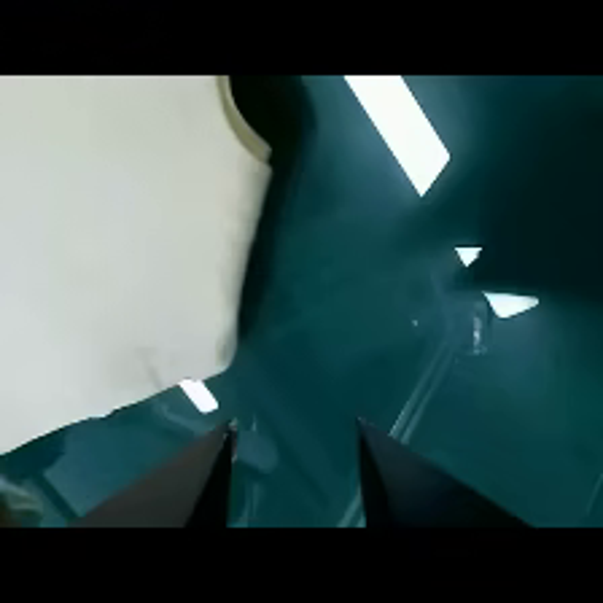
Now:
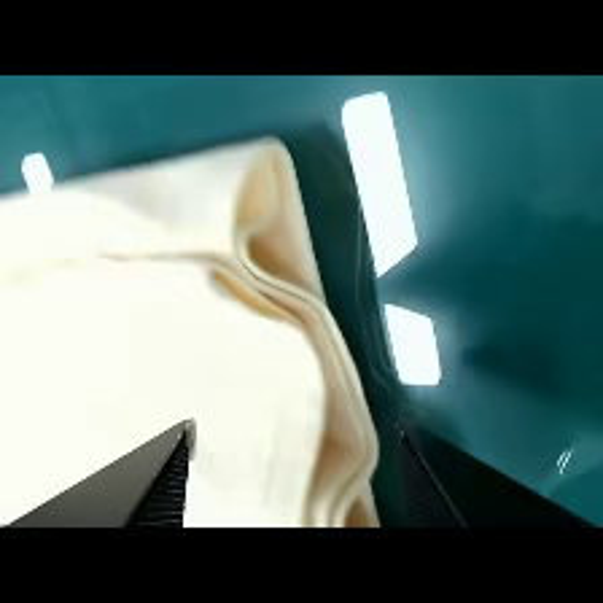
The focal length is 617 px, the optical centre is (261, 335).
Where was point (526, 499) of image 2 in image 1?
on the gripper
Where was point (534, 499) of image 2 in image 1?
on the gripper
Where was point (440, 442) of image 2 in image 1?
on the gripper
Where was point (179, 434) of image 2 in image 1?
on the gripper
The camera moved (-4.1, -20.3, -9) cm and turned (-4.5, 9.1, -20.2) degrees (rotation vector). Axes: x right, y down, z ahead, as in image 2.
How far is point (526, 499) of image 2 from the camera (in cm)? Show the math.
Match in image 1: it moves with the camera, so can't triangulate
Estimated depth ≈ 13.5 cm
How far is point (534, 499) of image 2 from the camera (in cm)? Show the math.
Match in image 1: it moves with the camera, so can't triangulate
Estimated depth ≈ 13.5 cm
